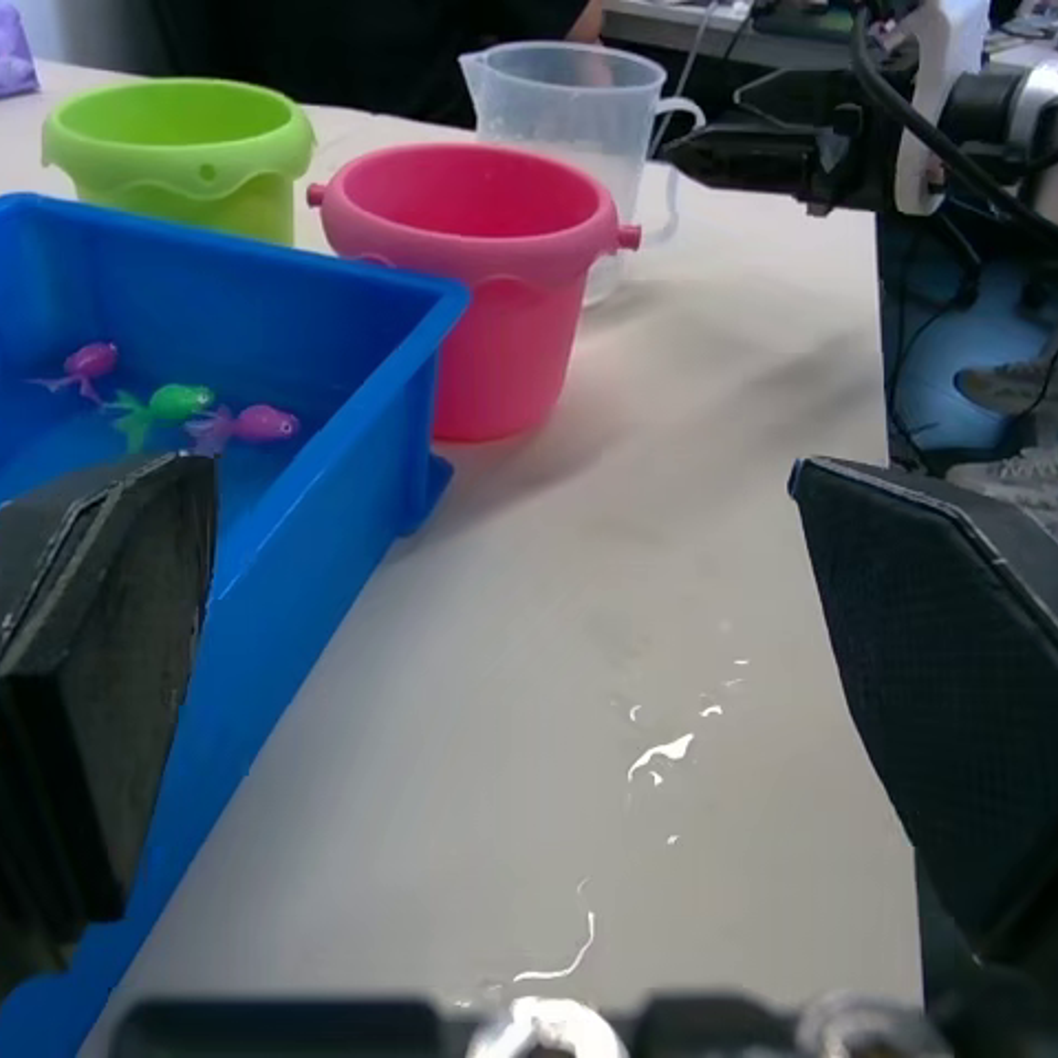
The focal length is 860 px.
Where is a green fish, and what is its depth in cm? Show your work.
Position in the image: (175, 402)
Opposite edges: (117, 428), (187, 386)
Apparent span = √((187 - 117)² + (428 - 386)²) = 82 px
True span ≈ 3.1 cm
Depth = focal length × true span / apparent span = 860 × 3.1 / 82 = 32.5 cm
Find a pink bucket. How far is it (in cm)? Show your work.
Position in the image: (508, 221)
Opposite edges: (435, 146), (563, 382)
Apparent span = √((563 - 435)² + (382 - 146)²) = 268 px
True span ≈ 11.5 cm
Depth = focal length × true span / apparent span = 860 × 11.5 / 268 = 36.9 cm
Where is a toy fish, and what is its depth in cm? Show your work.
Position in the image: (263, 424)
Opposite edges: (194, 437), (291, 415)
Apparent span = √((291 - 194)² + (437 - 415)²) = 99 px
True span ≈ 3.7 cm
Depth = focal length × true span / apparent span = 860 × 3.7 / 99 = 32.1 cm
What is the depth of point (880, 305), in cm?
47.0
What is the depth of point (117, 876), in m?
0.068
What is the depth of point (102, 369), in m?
0.339
